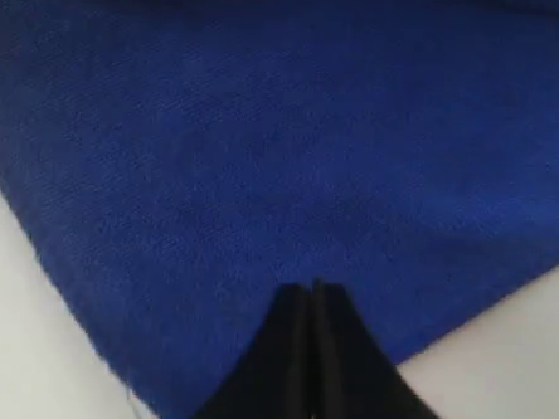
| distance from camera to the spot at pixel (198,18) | 17.9 cm. |
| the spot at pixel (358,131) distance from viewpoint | 18.8 cm. |
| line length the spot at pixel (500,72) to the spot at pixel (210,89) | 9.1 cm. |
